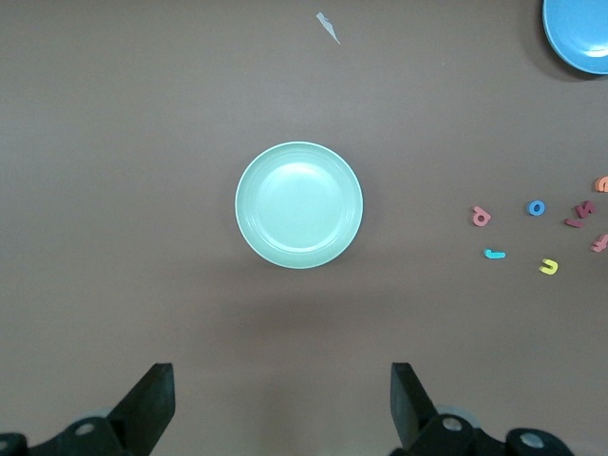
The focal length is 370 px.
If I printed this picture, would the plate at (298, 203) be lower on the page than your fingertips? No
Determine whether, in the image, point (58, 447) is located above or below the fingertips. Below
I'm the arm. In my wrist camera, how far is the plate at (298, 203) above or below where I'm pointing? 7.0 centimetres up
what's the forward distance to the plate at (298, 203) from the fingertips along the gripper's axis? Approx. 43.3 centimetres
